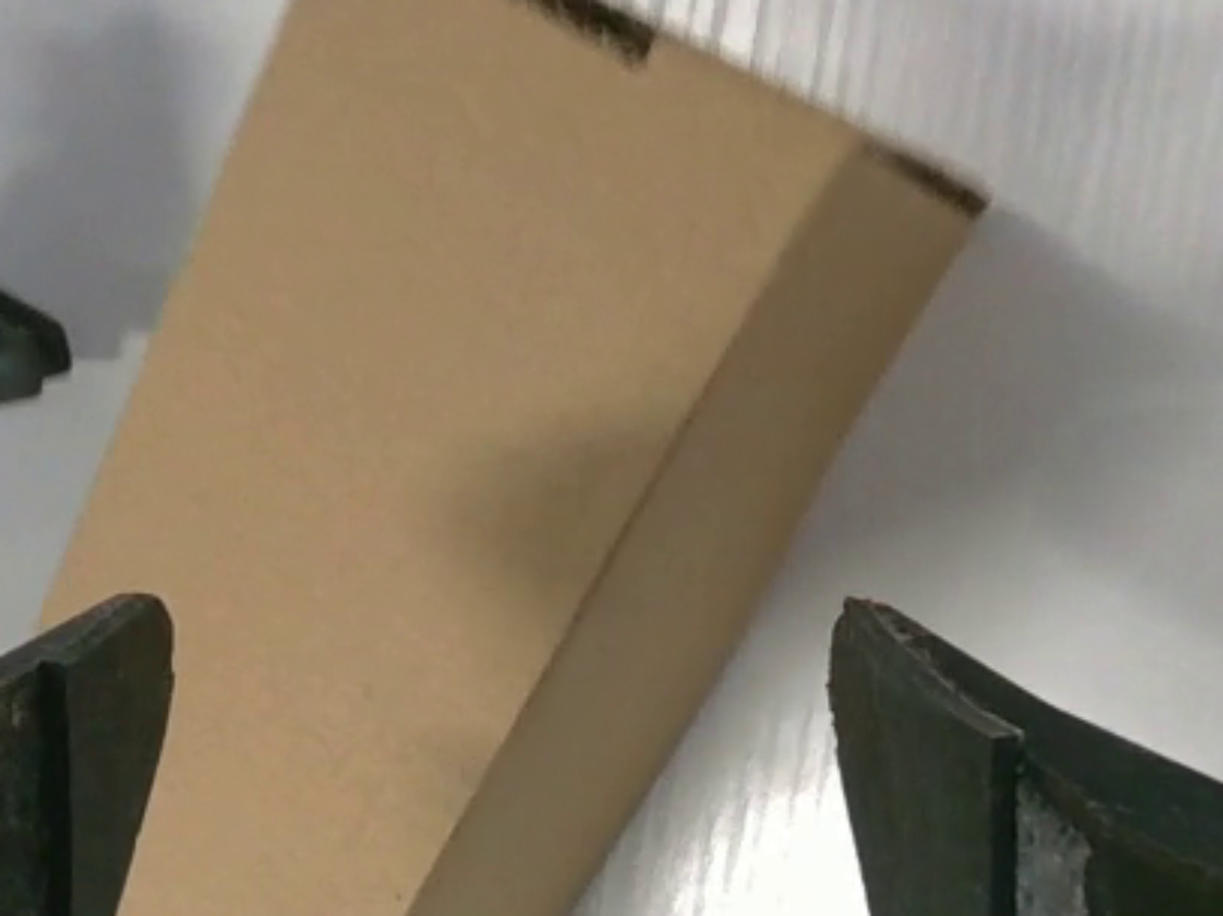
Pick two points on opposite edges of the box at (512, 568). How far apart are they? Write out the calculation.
Actual size ≈ 10.4 cm
Opposite edges: (144, 361), (711, 681)
Size in pixels = √((711 - 144)² + (681 - 361)²) = 651 px
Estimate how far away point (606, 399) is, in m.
0.164
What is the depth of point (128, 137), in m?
0.299
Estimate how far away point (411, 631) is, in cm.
18.2
